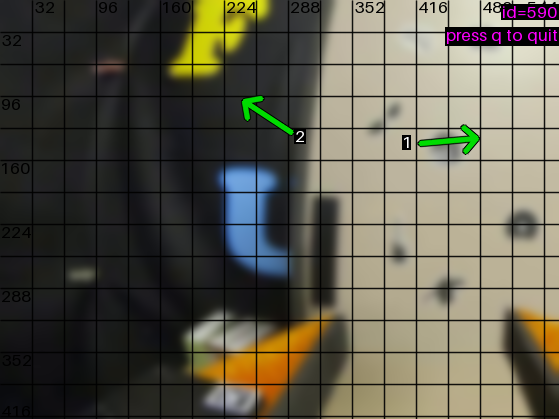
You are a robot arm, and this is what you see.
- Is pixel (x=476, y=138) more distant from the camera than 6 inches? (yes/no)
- yes
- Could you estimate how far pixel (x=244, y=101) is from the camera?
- 36.6 inches
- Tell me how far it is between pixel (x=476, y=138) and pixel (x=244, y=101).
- 28.9 inches
